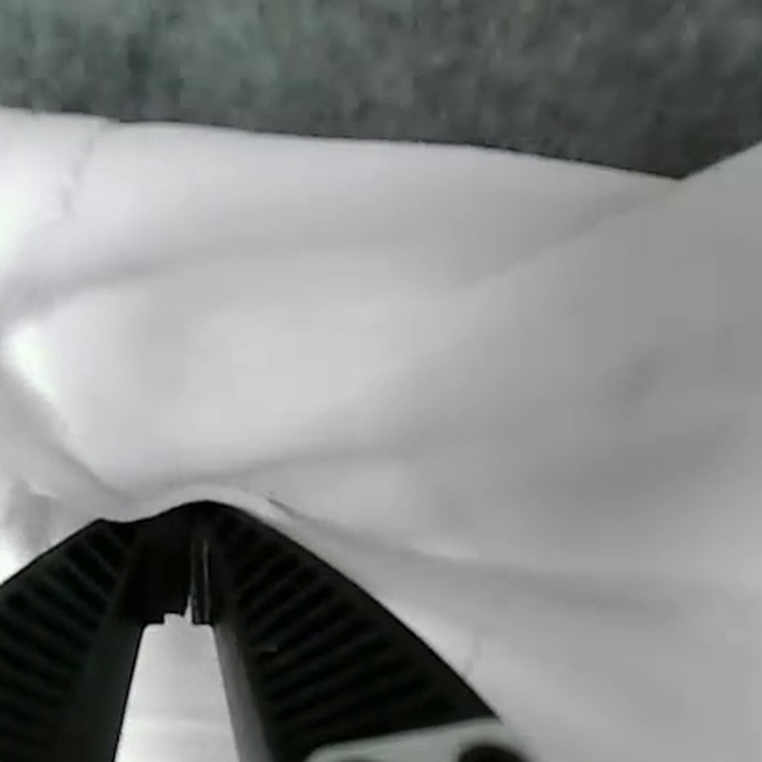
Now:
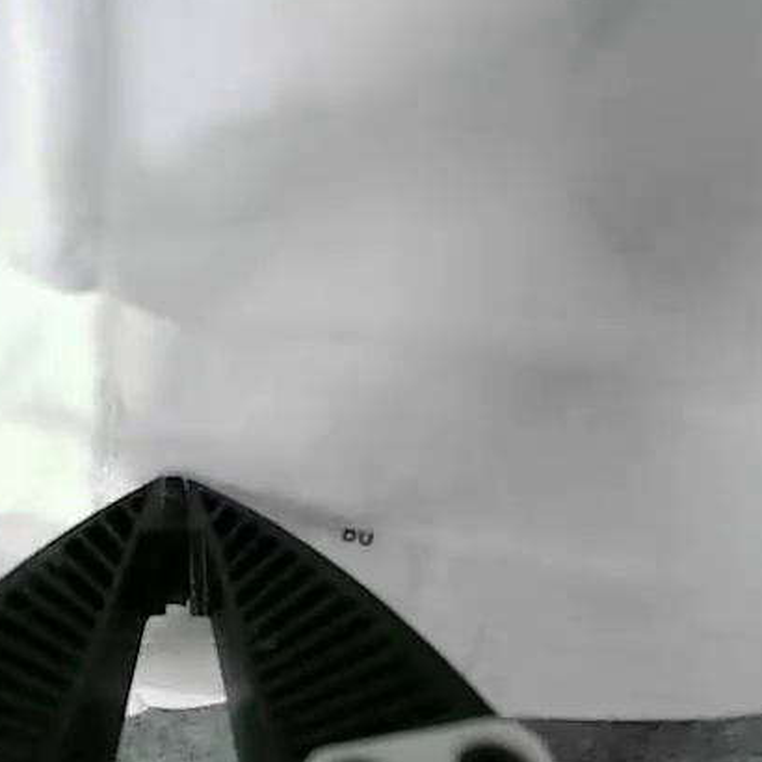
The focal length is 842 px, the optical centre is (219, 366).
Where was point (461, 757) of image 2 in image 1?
on the gripper
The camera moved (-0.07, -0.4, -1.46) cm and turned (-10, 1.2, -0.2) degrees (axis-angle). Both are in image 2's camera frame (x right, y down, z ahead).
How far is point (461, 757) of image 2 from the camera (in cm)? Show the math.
In image 1: it moves with the camera, so can't triangulate
Depth by eye ≈ 7.6 cm
